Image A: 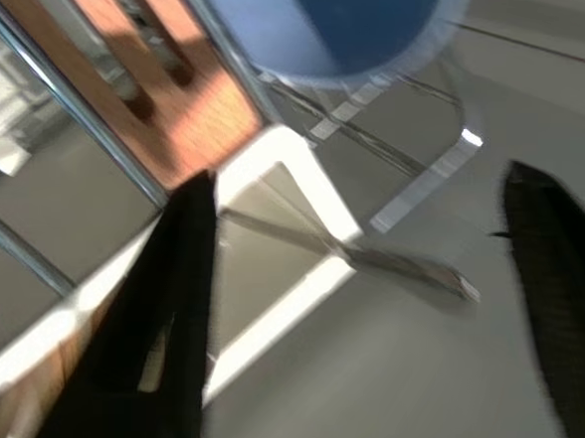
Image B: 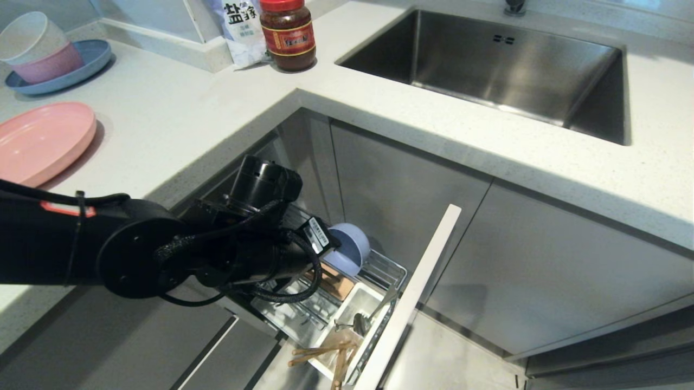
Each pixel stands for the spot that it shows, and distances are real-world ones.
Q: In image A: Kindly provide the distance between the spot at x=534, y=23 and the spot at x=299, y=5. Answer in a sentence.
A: The spot at x=534, y=23 and the spot at x=299, y=5 sit about 7.2 inches from each other.
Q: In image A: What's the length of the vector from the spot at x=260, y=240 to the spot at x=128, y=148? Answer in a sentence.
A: The Euclidean distance from the spot at x=260, y=240 to the spot at x=128, y=148 measures 3.3 inches.
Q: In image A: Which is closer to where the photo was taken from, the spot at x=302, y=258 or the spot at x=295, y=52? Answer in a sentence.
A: Comparing how far the spot at x=302, y=258 and the spot at x=295, y=52 are from the camera, the nearer is the spot at x=295, y=52.
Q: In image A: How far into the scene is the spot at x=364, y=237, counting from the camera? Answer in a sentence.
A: The estimated depth of the spot at x=364, y=237 from the camera is 10.3 inches.
